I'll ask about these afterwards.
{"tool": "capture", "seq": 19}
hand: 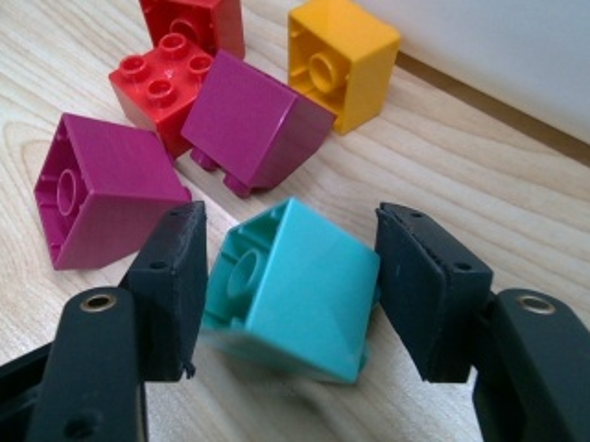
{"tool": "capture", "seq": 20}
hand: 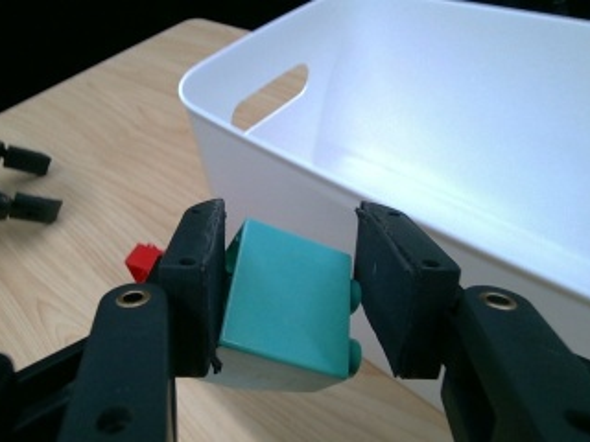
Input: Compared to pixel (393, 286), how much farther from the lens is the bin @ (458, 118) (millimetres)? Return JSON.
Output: {"estimate_mm": 219}
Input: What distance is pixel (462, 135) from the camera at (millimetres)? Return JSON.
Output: {"estimate_mm": 308}
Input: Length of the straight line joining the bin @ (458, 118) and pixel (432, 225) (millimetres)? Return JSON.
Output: {"estimate_mm": 198}
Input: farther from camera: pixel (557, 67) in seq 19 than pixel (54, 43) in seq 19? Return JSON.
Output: {"estimate": false}
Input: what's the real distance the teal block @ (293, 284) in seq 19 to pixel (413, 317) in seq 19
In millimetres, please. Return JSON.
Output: {"estimate_mm": 25}
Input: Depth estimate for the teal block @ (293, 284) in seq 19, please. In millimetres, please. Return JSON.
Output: {"estimate_mm": 73}
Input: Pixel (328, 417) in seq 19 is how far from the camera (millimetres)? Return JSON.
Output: {"estimate_mm": 97}
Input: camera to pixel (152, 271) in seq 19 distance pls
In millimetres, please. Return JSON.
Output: {"estimate_mm": 65}
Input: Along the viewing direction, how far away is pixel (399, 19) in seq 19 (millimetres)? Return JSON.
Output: {"estimate_mm": 141}
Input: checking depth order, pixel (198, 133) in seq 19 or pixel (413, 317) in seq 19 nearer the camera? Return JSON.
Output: {"estimate": "pixel (413, 317) in seq 19"}
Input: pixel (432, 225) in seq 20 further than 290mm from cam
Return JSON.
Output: {"estimate": false}
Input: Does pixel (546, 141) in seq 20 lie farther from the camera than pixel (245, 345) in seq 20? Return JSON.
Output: {"estimate": true}
